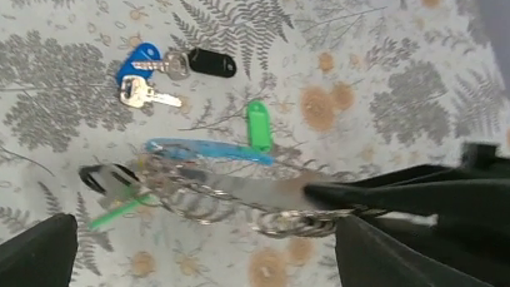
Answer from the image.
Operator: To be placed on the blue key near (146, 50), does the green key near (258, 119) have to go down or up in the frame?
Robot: up
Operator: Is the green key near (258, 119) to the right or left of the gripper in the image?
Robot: right
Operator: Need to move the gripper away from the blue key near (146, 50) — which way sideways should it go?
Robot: right
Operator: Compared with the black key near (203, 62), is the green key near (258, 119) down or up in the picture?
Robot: down
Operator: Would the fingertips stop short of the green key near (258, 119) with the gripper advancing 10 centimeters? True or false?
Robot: true
